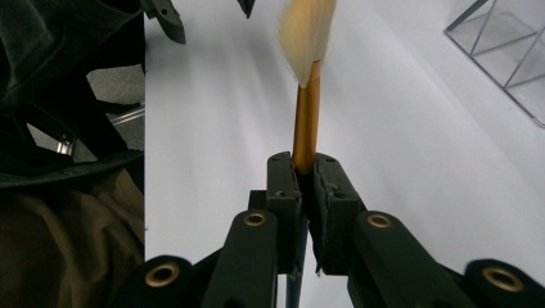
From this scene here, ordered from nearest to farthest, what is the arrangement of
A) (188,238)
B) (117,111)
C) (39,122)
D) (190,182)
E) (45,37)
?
1. (188,238)
2. (190,182)
3. (45,37)
4. (39,122)
5. (117,111)

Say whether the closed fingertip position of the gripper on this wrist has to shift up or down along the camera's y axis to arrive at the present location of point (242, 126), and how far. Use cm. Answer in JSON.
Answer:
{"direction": "up", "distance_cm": 3.2}

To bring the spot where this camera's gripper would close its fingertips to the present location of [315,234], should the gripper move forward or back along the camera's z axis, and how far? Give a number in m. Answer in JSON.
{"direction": "back", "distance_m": 0.028}

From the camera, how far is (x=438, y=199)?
0.18 meters

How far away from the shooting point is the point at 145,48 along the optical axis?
0.36 m

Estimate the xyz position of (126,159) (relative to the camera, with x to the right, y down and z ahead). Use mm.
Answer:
(-211, 8, 404)

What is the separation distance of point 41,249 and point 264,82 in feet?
0.88

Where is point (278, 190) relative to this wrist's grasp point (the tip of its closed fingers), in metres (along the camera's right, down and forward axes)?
(-0.007, 0.004, -0.033)

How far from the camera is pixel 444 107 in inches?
8.62

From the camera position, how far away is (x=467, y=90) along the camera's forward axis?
0.726ft

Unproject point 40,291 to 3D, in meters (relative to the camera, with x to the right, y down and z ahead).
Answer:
(-0.207, 0.124, 0.248)

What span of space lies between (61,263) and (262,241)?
30.2cm

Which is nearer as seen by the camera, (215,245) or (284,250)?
(284,250)

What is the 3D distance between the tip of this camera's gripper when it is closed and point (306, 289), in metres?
0.10

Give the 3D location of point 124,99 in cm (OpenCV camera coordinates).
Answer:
(-69.3, -25.5, 130.0)

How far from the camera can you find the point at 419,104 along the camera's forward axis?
22.5 centimetres

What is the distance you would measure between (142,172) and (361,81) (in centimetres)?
31.3

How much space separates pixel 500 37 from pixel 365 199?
0.18 m

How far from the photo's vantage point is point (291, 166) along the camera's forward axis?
9.7 centimetres

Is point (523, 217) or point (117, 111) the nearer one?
point (523, 217)

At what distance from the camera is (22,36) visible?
33.1cm

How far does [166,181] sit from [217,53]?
163mm

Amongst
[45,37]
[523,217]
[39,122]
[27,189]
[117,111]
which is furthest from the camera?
[117,111]

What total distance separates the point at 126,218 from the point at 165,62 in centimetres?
19.0

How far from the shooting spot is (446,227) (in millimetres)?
175

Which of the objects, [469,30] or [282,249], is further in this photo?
[469,30]

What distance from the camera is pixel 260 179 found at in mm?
226
